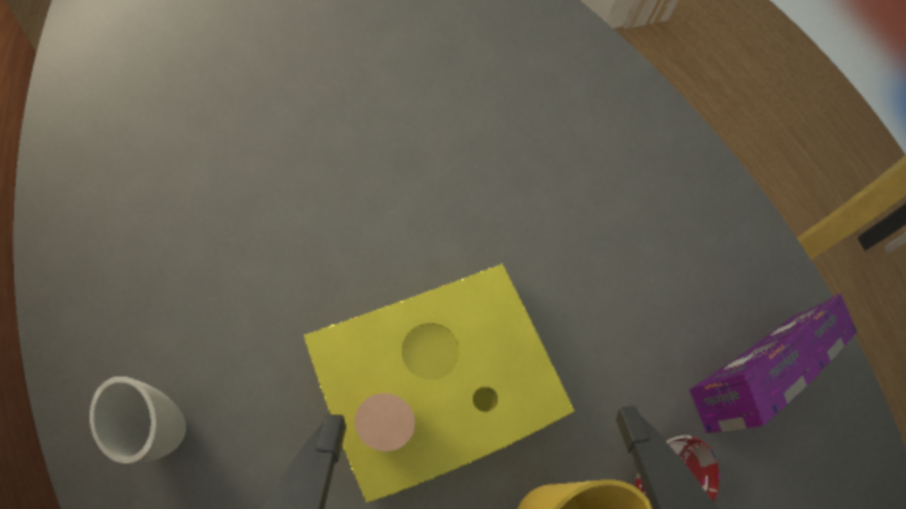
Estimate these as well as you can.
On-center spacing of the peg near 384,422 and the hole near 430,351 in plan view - 6.1 cm
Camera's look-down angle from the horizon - 65°
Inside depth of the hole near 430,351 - 0.3 cm
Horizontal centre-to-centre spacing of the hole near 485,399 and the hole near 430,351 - 5.3 cm
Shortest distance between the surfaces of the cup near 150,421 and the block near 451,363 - 11.3 cm
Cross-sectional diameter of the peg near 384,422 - 3.7 cm
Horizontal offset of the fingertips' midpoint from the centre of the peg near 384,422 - 4.0 cm
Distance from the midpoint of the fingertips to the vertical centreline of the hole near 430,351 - 5.7 cm
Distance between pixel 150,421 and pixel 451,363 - 25.1 cm
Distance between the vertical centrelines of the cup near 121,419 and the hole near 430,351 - 22.5 cm
